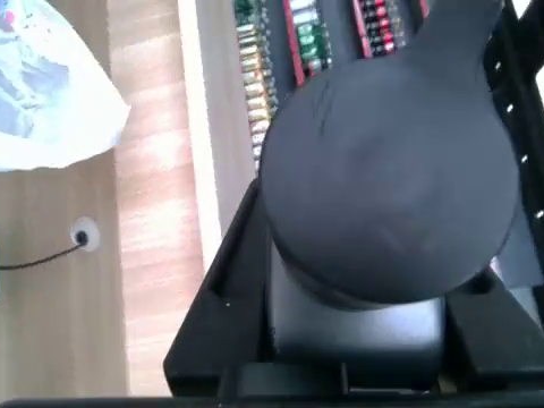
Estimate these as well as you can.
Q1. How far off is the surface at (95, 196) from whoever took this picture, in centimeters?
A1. Depth: 62.3 centimeters.

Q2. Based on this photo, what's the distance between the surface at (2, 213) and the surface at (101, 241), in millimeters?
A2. Around 152 millimeters, point to point.

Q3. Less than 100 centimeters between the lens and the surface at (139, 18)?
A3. yes

